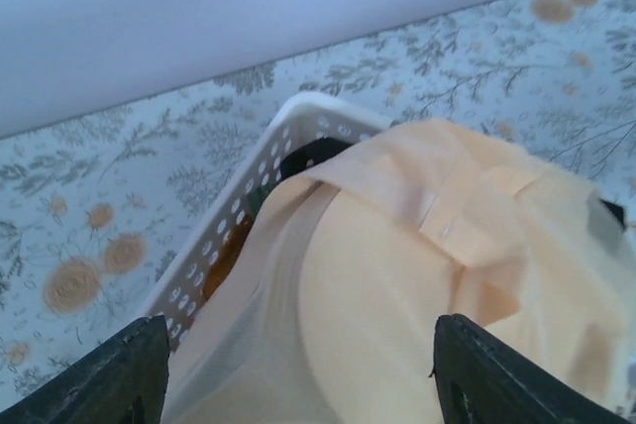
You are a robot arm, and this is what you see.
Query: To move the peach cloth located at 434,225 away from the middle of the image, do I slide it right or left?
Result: right
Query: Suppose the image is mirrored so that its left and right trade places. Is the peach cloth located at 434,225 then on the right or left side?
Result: left
